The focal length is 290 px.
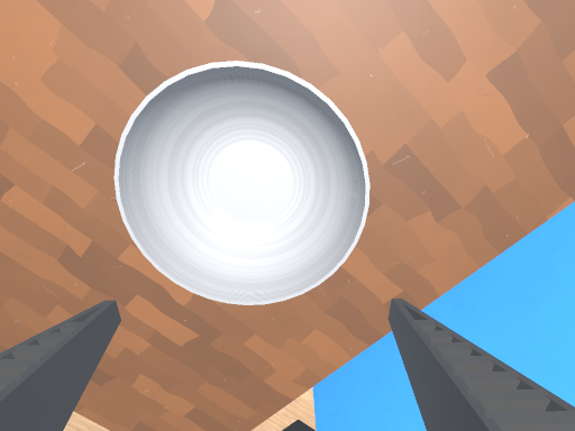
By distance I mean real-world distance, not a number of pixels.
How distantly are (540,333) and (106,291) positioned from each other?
2.054 feet

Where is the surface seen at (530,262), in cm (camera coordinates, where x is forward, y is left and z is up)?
(56.2, -46.4, -8.9)

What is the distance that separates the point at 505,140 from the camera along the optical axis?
0.802 feet

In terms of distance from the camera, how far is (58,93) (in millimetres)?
234

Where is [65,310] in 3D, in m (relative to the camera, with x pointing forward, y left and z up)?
(0.314, 0.236, -0.101)

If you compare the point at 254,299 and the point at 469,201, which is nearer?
the point at 254,299

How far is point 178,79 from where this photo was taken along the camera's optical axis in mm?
180

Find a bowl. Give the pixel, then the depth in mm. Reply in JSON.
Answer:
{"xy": [242, 183], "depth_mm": 256}

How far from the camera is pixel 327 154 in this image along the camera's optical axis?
9.03 inches

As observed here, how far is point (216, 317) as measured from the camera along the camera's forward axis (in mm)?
315

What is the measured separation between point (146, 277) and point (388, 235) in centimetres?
24.2

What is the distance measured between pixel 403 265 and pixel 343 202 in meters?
0.107

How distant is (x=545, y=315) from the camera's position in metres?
0.484

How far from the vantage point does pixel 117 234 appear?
0.917ft

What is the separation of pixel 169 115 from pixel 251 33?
0.086 meters

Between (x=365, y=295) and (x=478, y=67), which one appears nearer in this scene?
(x=478, y=67)

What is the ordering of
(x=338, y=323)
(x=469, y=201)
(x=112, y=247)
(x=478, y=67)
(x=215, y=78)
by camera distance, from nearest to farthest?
(x=215, y=78)
(x=478, y=67)
(x=469, y=201)
(x=112, y=247)
(x=338, y=323)

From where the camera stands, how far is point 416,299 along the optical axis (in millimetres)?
304
